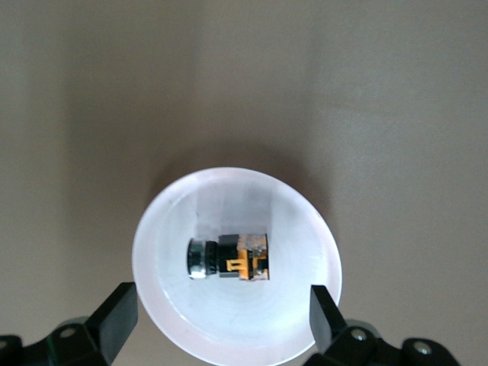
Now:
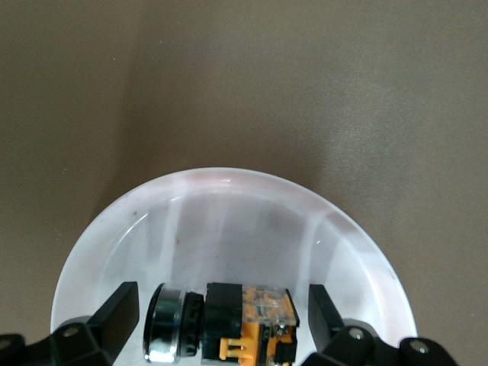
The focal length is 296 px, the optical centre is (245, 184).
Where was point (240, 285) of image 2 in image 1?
[238, 234]
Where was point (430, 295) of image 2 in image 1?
[349, 226]
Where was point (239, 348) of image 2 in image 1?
[238, 264]
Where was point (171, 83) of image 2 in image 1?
[179, 120]
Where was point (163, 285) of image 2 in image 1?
[192, 239]
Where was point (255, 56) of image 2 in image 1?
[226, 98]
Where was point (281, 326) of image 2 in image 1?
[259, 250]
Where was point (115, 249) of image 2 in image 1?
[162, 224]
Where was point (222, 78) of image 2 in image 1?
[209, 114]
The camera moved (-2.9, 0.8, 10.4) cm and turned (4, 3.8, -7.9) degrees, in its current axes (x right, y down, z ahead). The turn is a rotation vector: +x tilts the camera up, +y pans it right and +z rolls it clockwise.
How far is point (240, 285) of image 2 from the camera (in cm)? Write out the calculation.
In image 1: (238, 234)
Lens distortion: small
Without the rotation = (238, 234) rotated by (-4, -3.8, 7.9) degrees = (210, 253)
Disparity in y = 253 − 285 = -32 px
Pixels from centre = 253 − 184 = 69 px
Depth = (focal length × move down − pixels from centre × move ahead) ÷ disparity = (296 × 0.8 − 69 × 10.4) ÷ (-32) = (236.8 − 717.6) ÷ (-32) = -480.8 ÷ (-32) = 15.0 cm
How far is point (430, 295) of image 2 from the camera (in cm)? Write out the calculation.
In image 1: (349, 226)
Lens distortion: small
Without the rotation = (349, 226) rotated by (-4, -3.8, 7.9) degrees = (321, 259)
Disparity in x = 321 − 430 = -109 px
Pixels from centre = 321 − 245 = 76 px
Depth = (focal length × move right − pixels from centre × move ahead) ÷ disparity = (296 × (-2.9) − 76 × 10.4) ÷ (-109) = (-858.4 − 790.4) ÷ (-109) = -1648.8 ÷ (-109) = 15.1 cm
